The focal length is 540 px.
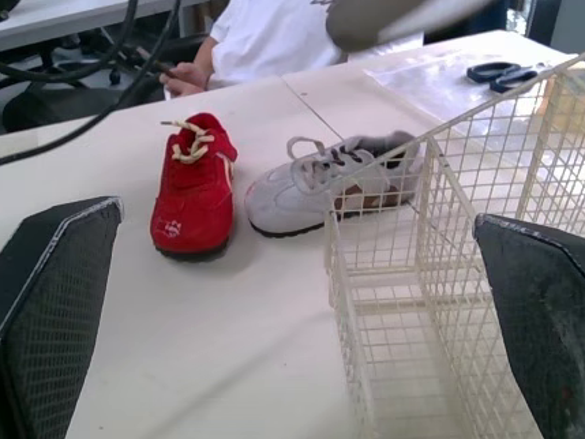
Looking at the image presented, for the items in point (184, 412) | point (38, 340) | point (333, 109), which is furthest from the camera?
point (333, 109)

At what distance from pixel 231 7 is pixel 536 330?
1059mm

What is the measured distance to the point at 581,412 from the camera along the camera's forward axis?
71 mm

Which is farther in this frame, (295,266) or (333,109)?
(333,109)

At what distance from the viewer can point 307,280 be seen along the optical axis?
41.1 cm

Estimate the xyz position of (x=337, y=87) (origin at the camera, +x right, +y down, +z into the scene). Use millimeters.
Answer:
(58, -173, 692)

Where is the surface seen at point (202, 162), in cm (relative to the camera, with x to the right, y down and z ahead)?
(-8.1, -5.1, 46.8)

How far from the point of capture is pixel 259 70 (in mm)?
972

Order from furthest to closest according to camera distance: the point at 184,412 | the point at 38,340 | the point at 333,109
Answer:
the point at 333,109 → the point at 184,412 → the point at 38,340

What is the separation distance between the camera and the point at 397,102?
0.64 meters

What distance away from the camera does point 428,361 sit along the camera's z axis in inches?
13.48

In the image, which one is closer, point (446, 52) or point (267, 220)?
point (267, 220)

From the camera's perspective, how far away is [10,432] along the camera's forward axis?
62mm

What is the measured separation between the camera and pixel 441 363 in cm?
34.0

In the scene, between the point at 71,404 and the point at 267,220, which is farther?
the point at 267,220

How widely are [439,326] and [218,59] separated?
0.79 metres

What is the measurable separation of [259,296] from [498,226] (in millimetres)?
317

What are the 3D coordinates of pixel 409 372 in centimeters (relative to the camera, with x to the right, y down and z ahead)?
(7.3, 9.6, 33.8)

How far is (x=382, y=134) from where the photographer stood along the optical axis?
585 mm

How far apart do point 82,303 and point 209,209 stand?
367 millimetres

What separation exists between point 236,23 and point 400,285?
0.76 metres

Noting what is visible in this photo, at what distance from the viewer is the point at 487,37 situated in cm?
77.3

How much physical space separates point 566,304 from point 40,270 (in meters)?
0.07
